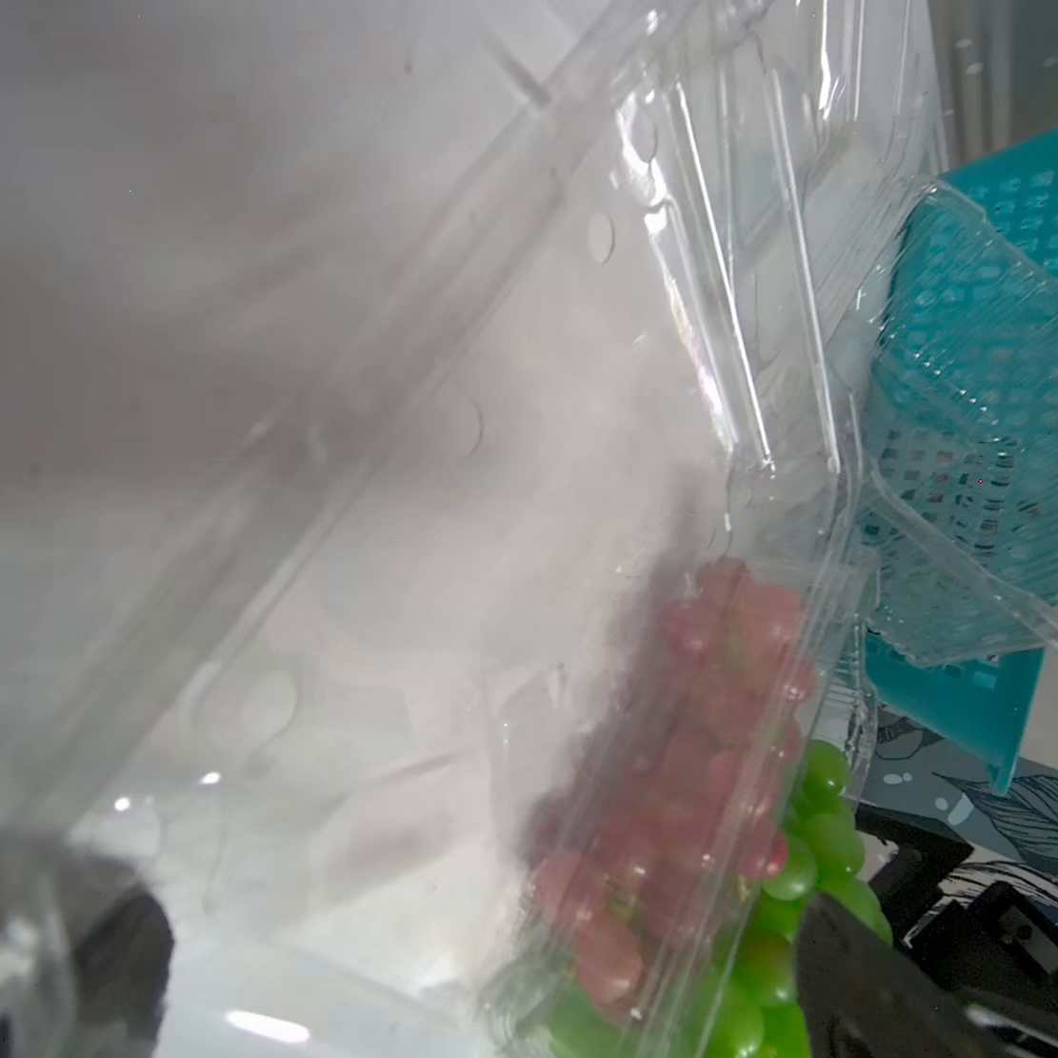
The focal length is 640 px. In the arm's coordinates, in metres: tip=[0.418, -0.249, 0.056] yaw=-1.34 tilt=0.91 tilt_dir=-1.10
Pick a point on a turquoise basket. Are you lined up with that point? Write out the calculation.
Turquoise basket: pixel (971, 700)
Where the gripper would land if lowered vertically: (318, 816)
Offset right in the image ≈ 0.334 m
Offset up in the image ≈ -0.086 m (measured in the arm's xy plane; from this camera angle, the point appears above the landing spot)
Image right, in the arm's axes = (cos(yaw), sin(yaw)) = (cos(-1.34), sin(-1.34)) = (0.229, -0.973)
Image up, in the arm's axes = (-sin(yaw), cos(yaw)) = (0.973, 0.229)
Move = offset right × image right + offset up × image up = 0.334 × (0.229, -0.973) + (-0.086) × (0.973, 0.229) = (-0.007, -0.345) m
Goal = tip + move = (0.418, -0.249) + (-0.007, -0.345) = (0.411, -0.594) m
Distance to move = √((-0.007)² + (-0.345)²) = 0.345 m
Lined up (within 0.02 m)? 0.345 ≥ 0.02, so no
